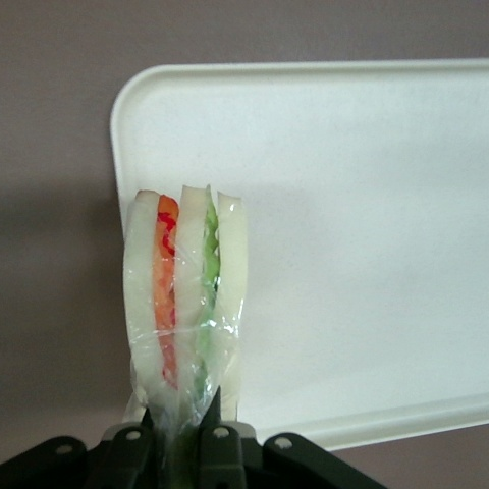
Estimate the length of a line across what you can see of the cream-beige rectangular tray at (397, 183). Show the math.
Real size ≈ 27.0 cm
Edges: (336, 63), (344, 446)
Size in the image = √((344 - 336)² + (446 - 63)²) = 383 px
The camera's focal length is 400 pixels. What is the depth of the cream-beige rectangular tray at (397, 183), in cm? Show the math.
Distance from the camera = focal length × real size / size in the image = 400 × 27.0 / 383 = 28.2 cm
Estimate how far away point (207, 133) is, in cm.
23.8
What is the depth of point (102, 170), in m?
0.23
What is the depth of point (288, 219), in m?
0.26
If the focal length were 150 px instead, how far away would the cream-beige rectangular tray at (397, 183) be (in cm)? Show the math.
Distance from the camera = focal length × real size / size in the image = 150 × 27.0 / 383 = 10.6 cm
